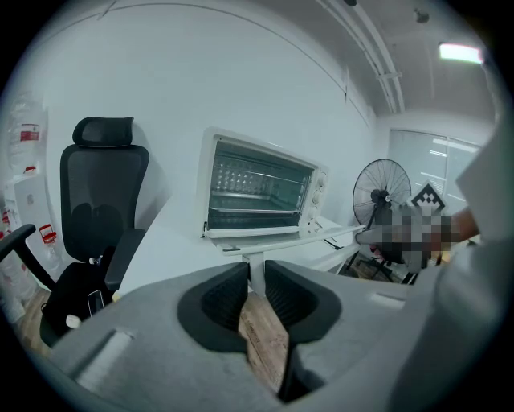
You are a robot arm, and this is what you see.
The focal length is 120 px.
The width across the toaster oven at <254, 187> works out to 24.9 centimeters.
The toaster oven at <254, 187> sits 56.8 centimeters from the camera.
